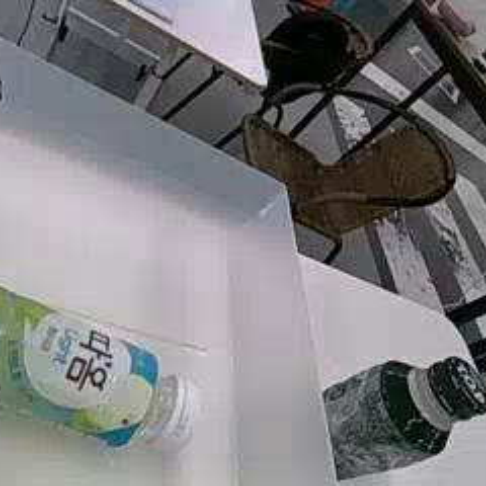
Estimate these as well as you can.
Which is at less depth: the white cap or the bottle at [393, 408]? The white cap
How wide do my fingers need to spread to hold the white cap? About 0.03 meters
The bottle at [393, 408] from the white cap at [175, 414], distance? About 0.16 meters
